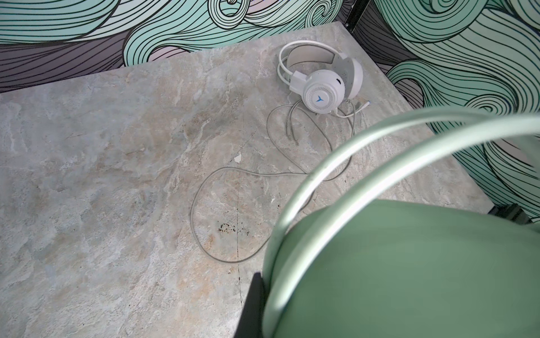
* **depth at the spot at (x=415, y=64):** 59.6 centimetres.
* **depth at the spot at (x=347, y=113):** 52.2 centimetres.
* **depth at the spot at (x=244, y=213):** 37.5 centimetres.
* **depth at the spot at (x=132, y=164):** 36.8 centimetres.
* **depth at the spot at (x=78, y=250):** 30.5 centimetres.
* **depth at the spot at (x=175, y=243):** 33.4 centimetres.
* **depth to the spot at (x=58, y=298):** 28.0 centimetres.
